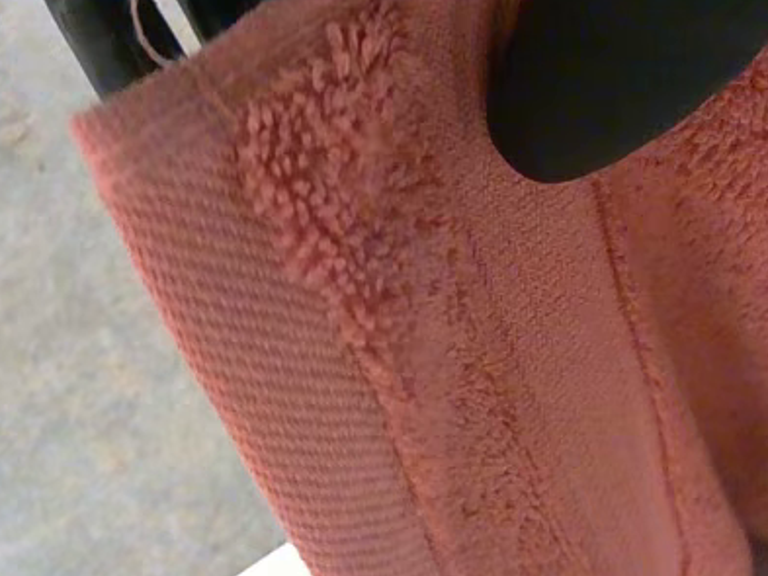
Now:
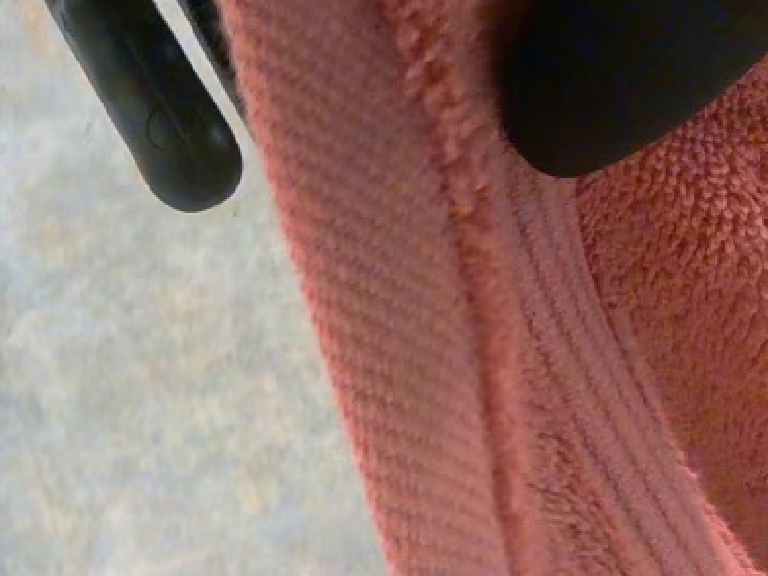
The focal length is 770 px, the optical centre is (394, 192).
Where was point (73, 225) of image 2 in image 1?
out of view
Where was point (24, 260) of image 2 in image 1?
out of view
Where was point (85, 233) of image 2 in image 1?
out of view
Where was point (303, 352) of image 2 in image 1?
[139, 301]
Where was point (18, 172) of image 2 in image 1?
out of view
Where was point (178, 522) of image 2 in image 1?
[29, 495]
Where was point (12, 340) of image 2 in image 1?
out of view
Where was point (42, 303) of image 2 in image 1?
out of view
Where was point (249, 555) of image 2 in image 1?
[111, 515]
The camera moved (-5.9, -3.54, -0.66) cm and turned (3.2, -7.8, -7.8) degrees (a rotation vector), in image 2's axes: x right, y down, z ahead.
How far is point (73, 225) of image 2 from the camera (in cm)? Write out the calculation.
Same point in image 1: out of view, so can't triangulate
Estimated depth ~ 63.3 cm
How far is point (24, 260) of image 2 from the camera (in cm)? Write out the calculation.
Same point in image 1: out of view, so can't triangulate
Estimated depth ~ 62.6 cm
